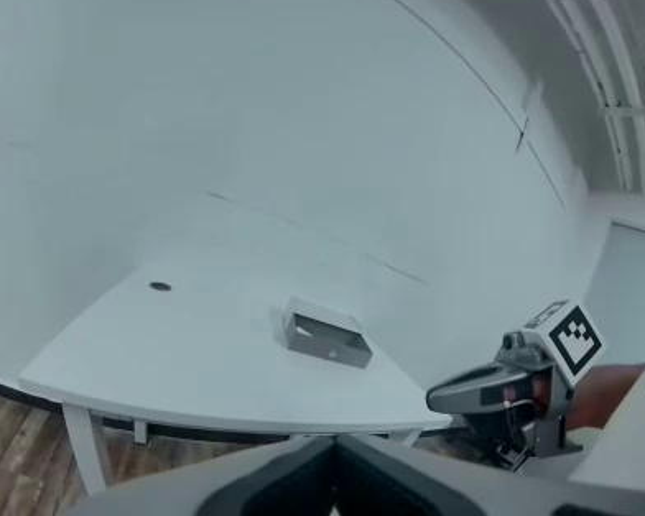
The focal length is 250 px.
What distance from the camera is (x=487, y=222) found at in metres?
1.211

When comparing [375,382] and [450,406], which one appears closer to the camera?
[450,406]

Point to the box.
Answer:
[328, 334]

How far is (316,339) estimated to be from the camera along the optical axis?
0.599m

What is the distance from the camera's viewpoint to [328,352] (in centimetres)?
60.6

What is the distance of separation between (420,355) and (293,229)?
0.951 meters

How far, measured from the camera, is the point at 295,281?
91.8cm

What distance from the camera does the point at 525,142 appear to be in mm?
1231

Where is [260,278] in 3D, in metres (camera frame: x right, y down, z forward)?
(-0.220, 0.069, 0.874)

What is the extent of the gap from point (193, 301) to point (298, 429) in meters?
0.479

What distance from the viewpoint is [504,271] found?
133.6 cm

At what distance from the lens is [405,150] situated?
0.979m

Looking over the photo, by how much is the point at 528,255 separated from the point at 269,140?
1.708 metres

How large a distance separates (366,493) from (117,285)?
0.753m

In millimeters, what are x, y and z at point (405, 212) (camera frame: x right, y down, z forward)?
(344, -197, 1027)

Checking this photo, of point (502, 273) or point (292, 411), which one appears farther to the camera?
point (502, 273)

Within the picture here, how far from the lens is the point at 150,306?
0.531 metres

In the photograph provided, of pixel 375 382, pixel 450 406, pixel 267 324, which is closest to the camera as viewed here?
pixel 450 406
